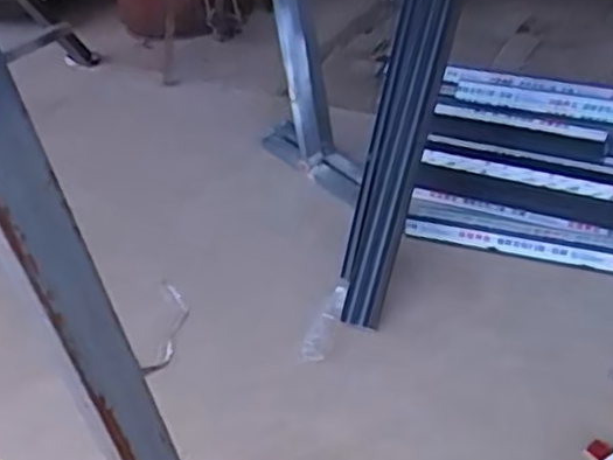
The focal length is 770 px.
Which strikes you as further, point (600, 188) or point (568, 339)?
point (600, 188)

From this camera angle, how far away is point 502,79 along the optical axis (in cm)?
211.9

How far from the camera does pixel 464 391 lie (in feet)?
4.889

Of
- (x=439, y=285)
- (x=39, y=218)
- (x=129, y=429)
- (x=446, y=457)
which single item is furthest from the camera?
(x=439, y=285)

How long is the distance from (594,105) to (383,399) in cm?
103.0

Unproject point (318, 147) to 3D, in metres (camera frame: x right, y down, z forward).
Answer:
(0.033, -0.218, 2.055)

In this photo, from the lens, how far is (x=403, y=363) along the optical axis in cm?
157.4

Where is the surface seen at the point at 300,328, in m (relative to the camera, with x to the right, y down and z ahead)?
(-0.012, 0.217, 1.690)

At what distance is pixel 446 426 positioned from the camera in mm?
1444

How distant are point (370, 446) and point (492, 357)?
311 millimetres

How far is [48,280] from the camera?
0.800 m

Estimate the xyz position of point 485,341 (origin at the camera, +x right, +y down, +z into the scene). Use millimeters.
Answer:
(374, 233, 1578)

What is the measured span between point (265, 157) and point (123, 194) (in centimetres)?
41.5

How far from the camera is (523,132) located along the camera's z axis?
6.551 feet

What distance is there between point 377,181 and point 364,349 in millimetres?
503

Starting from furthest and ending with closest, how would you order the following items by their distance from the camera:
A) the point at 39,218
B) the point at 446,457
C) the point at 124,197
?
the point at 124,197
the point at 446,457
the point at 39,218

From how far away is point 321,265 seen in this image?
190.5 cm

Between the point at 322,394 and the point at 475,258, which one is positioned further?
the point at 475,258

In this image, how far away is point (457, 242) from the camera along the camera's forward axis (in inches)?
72.08

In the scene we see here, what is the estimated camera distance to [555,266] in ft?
5.669

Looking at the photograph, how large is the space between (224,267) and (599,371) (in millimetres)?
914

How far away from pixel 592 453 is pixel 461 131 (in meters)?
0.983

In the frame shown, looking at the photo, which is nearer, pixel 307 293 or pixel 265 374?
pixel 265 374
